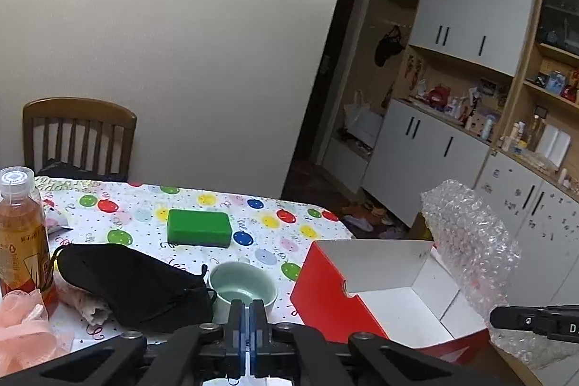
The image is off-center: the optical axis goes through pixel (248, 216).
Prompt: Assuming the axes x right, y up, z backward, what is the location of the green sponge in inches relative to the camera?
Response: (-3.6, -0.2, -22.3)

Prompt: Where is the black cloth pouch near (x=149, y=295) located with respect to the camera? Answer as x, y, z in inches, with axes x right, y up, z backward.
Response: (-4.4, -3.3, -15.8)

